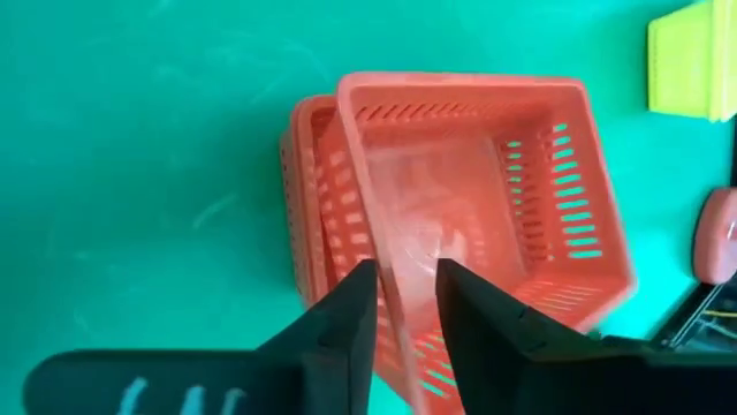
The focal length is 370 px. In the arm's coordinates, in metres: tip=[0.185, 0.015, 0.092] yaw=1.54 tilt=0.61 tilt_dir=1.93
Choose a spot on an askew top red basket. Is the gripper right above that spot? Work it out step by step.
Askew top red basket: at (462, 219)
Spot straight below the gripper: (340, 246)
Offset right in the picture ≈ 0.095 m
Offset up in the picture ≈ -0.001 m
Picture right, in the arm's axes = (cos(yaw), sin(yaw)) = (cos(1.54), sin(1.54)) = (0.031, 1.000)
Picture up, in the arm's axes = (-sin(yaw), cos(yaw)) = (-1.000, 0.031)
Move = offset right × picture right + offset up × picture up = 0.095 × (0.031, 1.000) + (-0.001) × (-1.000, 0.031) = (0.004, 0.095) m
Goal = tip + move = (0.185, 0.015) + (0.004, 0.095) = (0.189, 0.110) m
Distance to move = √(0.004² + 0.095²) = 0.095 m
Lined up (within 0.02 m)? 0.095 ≥ 0.02, so no
